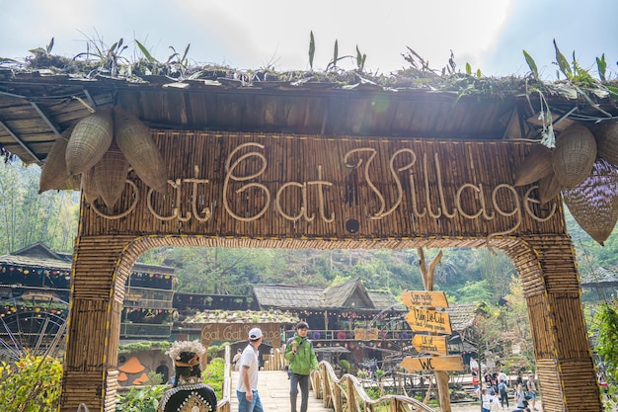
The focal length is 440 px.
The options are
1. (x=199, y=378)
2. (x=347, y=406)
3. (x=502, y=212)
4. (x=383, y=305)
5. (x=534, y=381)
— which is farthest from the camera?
(x=383, y=305)

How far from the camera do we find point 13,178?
29484 millimetres

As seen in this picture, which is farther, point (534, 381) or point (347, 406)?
point (534, 381)

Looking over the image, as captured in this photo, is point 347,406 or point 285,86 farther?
point 347,406

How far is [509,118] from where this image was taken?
4.97 m

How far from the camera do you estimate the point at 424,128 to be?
5078 millimetres

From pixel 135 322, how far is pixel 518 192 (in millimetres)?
22736

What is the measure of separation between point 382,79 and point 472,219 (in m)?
1.79

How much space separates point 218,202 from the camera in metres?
4.53

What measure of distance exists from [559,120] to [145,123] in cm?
428

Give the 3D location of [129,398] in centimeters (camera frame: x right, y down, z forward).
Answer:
(-406, 436, 999)

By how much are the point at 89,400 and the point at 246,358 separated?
5.90ft

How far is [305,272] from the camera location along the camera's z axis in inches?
1785

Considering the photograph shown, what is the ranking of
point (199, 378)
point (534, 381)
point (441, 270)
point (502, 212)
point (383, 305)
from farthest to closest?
point (441, 270) > point (383, 305) > point (534, 381) > point (502, 212) > point (199, 378)

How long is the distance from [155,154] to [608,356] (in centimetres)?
495

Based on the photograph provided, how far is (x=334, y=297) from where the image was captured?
27.1m

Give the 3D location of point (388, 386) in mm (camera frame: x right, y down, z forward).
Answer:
(3661, 8323, 20328)

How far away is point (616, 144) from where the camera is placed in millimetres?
4254

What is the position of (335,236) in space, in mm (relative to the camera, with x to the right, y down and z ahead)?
(271, 316, 4562)

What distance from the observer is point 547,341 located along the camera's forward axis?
14.9 feet

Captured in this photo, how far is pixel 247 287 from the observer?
3669 centimetres

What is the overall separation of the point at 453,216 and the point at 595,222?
4.70ft

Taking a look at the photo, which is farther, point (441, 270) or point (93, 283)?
point (441, 270)
